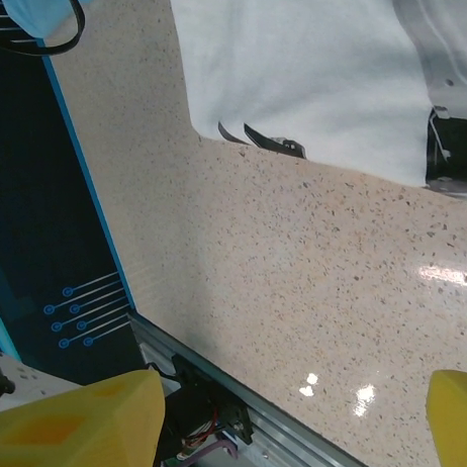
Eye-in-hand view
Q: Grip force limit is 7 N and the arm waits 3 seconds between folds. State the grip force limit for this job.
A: 7 N
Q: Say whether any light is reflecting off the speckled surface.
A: Yes, there are bright glints.
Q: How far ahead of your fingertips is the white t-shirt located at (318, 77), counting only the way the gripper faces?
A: About 176 millimetres.
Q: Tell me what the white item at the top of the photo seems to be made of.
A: It seems to be made of soft fabric.
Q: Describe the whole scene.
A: A white piece of fabric with dark printed patterns lies on a speckled, shiny tabletop. Yellow gripper fingers show at the lower corners, and a dark mat with blue edging and circuit-like lines is on the left. Near the bottom there is a metal rail with some dark equipment and wires.
